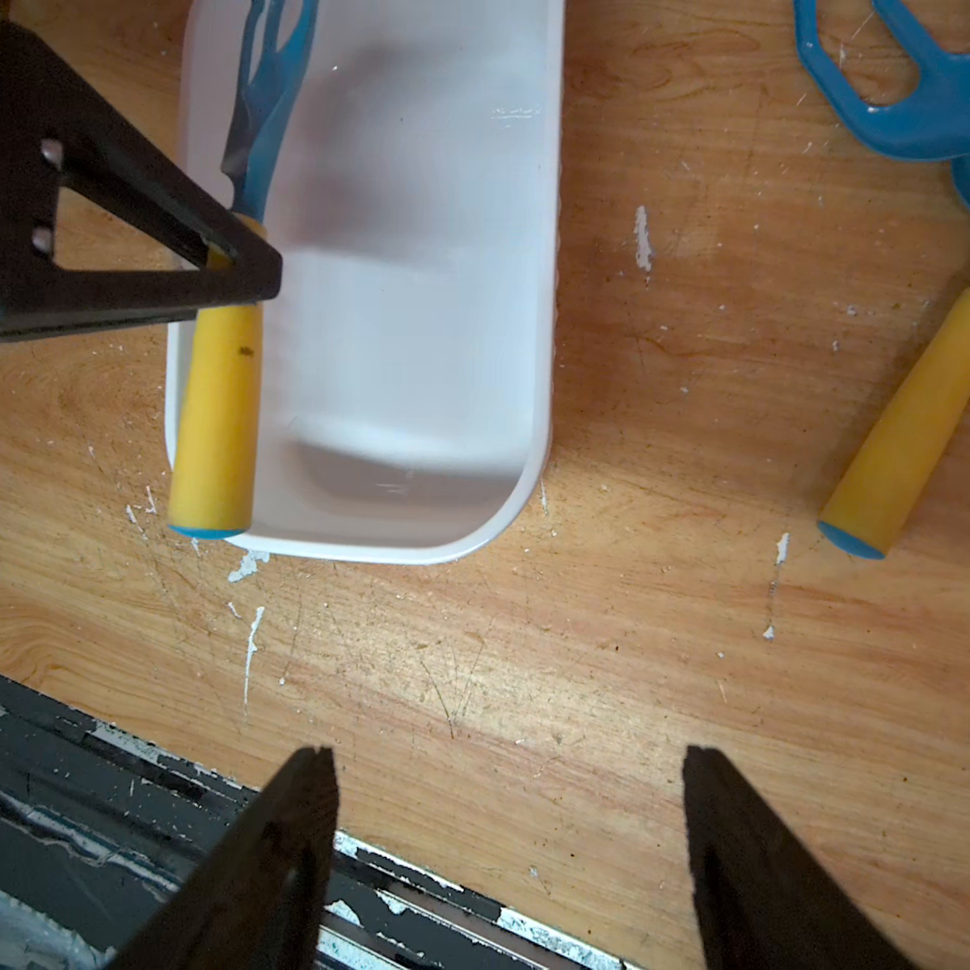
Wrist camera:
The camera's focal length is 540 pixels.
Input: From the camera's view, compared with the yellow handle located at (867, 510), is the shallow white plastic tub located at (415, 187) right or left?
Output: left
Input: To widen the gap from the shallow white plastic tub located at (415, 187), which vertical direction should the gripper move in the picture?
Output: down
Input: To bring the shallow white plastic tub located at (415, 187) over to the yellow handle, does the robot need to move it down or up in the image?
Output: down
